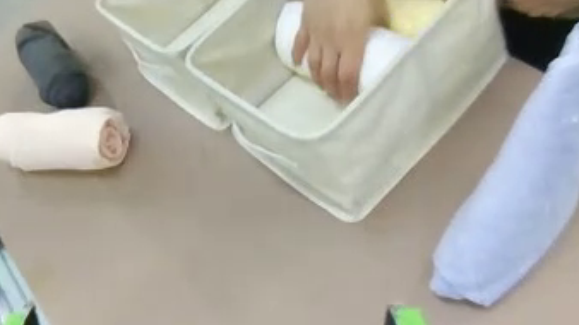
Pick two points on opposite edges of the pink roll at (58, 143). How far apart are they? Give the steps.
Physical span ≈ 7.7 cm
Endpoints: (58, 112), (58, 170)
Span in pixels = 170 - 112 = 58 px
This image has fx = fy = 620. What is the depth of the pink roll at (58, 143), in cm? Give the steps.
Distance from the camera = focal length × physical span / span in pixels = 620 × 7.7 / 58 = 82.3 cm
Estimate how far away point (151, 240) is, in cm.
72.3
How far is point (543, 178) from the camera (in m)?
0.450
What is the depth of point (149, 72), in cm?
86.2
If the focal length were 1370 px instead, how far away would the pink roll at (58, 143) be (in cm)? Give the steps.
Distance from the camera = focal length × physical span / span in pixels = 1370 × 7.7 / 58 = 181.9 cm
